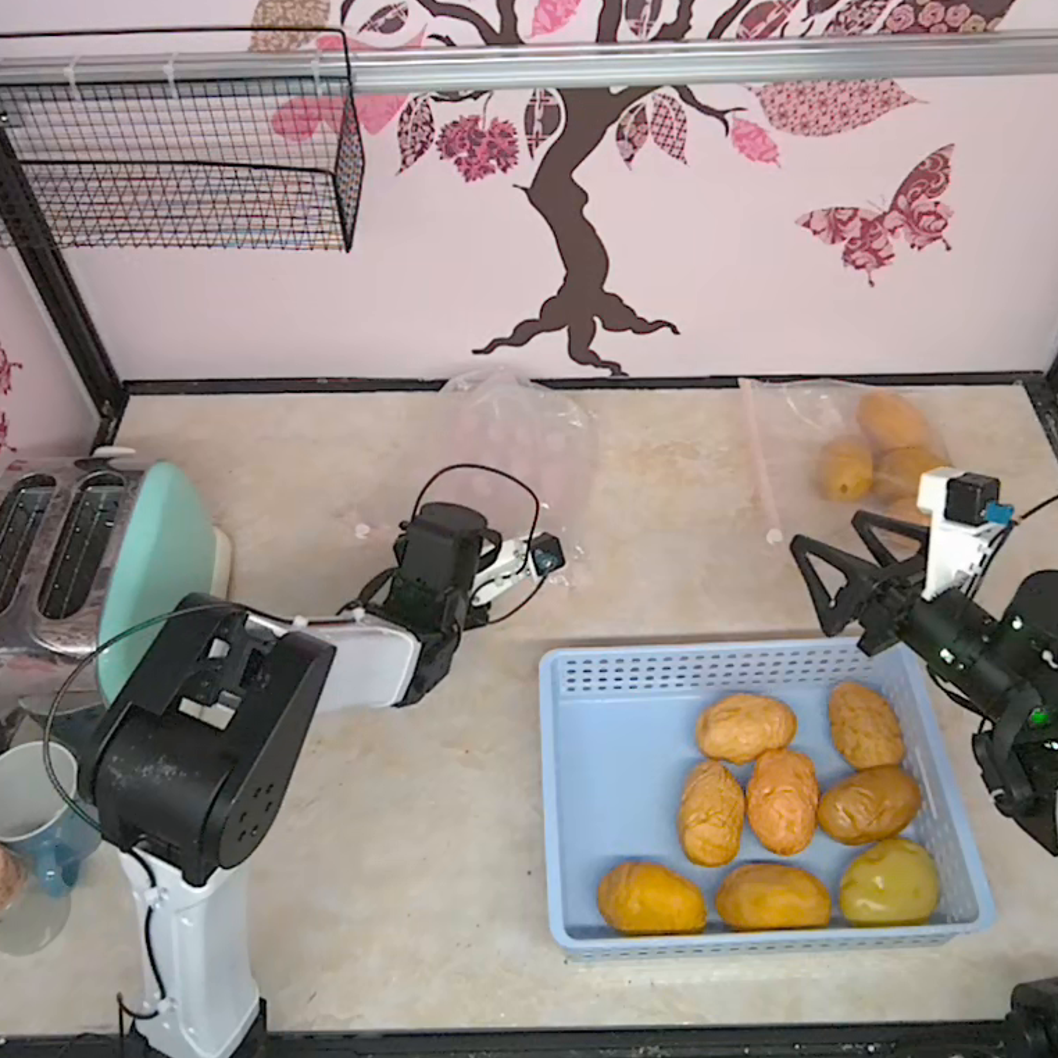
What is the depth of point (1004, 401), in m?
1.23
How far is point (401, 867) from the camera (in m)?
0.87
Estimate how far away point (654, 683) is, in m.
0.94
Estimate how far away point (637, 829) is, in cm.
87.9
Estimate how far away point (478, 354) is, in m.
1.25
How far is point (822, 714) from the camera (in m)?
0.95
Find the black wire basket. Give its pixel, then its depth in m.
(247, 164), 0.803 m
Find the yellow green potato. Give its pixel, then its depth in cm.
(893, 875), 82.2 cm
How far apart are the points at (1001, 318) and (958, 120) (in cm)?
29.4
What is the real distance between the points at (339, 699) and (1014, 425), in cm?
91.2
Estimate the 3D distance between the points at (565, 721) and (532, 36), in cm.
64.6
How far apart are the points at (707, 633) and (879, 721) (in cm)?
18.9
